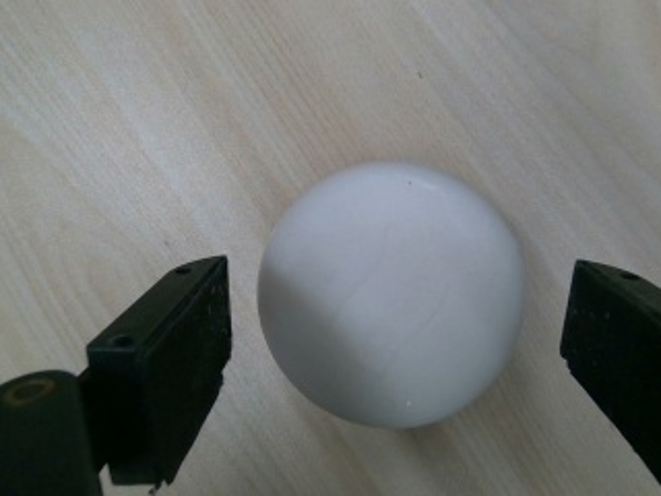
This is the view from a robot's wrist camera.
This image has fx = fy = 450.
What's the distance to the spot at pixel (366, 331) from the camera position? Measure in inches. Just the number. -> 4.1
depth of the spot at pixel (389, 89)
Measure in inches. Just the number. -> 5.4
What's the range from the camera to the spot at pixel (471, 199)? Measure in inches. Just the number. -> 4.1
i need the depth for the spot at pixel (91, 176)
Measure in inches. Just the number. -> 5.7
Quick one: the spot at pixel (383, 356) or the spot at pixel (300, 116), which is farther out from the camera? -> spot at pixel (300, 116)
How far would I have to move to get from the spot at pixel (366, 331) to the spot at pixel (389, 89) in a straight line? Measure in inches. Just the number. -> 3.0
